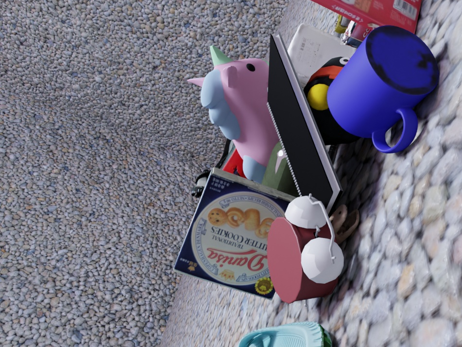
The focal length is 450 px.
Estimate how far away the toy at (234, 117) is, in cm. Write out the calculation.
Opposite edges: (210, 45), (270, 155)
True span ≈ 19.9 cm
Span in pixels = √((270 − 210)² + (155 − 45)²) = 125 px
Distance from the camera = focal length × true span ÷ span in pixels = 450 × 19.9 ÷ 125 = 71.6 cm
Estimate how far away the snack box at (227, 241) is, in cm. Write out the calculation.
Opposite edges: (252, 180), (222, 285)
True span ≈ 14.8 cm
Span in pixels = √((252 − 222)² + (285 − 180)²) = 109 px
Distance from the camera = focal length × true span ÷ span in pixels = 450 × 14.8 ÷ 109 = 61.1 cm
